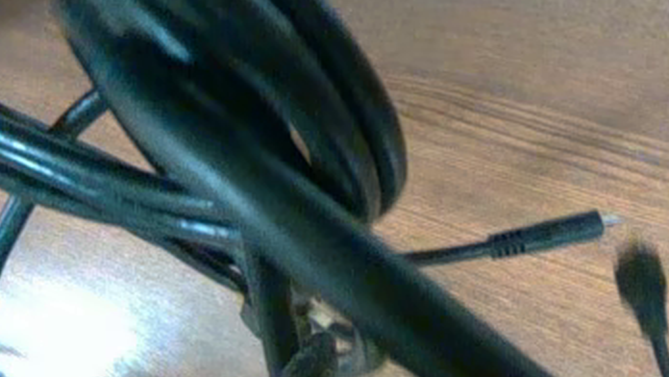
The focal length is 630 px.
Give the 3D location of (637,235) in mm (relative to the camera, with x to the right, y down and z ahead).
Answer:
(196, 31, 387)

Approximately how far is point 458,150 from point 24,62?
1.691 ft

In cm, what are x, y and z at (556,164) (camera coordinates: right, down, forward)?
(15.6, -1.7, 42.5)

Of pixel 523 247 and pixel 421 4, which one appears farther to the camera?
pixel 421 4

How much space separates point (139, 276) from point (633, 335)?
0.383 meters

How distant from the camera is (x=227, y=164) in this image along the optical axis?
7.4cm

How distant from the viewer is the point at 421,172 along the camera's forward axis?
46.6 centimetres

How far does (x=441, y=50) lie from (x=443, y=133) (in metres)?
0.075

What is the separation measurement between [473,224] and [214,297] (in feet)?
0.690

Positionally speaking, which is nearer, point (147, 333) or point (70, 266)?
point (147, 333)

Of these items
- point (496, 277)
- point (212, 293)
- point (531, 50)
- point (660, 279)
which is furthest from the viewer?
point (212, 293)

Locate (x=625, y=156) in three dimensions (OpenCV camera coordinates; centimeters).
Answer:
(19.9, -2.1, 40.6)

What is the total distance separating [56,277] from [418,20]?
1.264 ft

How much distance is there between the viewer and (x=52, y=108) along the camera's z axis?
669 millimetres

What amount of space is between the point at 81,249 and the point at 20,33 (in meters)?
0.311

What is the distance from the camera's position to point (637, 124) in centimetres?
41.0

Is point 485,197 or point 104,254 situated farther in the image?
point 104,254

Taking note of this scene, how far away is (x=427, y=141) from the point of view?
0.474 metres

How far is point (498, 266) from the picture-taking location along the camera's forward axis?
41.9cm

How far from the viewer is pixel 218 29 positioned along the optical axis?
7.1 centimetres

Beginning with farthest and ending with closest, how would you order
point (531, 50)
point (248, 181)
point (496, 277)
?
point (531, 50) > point (496, 277) > point (248, 181)

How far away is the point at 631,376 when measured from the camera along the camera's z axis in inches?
14.27

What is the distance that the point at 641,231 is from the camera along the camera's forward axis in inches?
15.19
